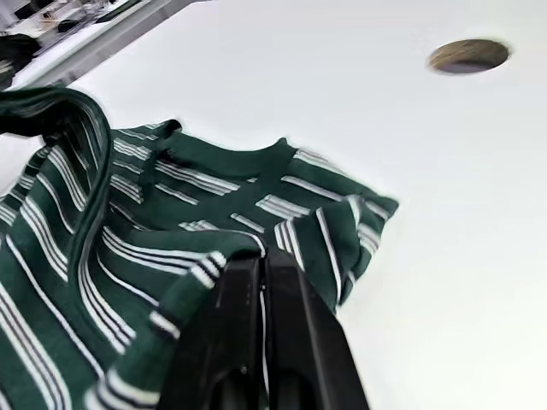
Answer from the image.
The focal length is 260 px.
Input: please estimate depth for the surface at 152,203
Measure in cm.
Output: About 19.9 cm from the camera.
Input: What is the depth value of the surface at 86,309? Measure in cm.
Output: 15.4 cm from the camera.
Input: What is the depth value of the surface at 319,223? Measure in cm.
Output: About 13.3 cm.
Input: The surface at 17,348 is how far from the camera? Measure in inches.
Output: I'd say 5.9 in.
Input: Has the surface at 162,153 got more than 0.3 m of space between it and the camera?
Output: nope
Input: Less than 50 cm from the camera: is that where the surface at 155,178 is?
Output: yep
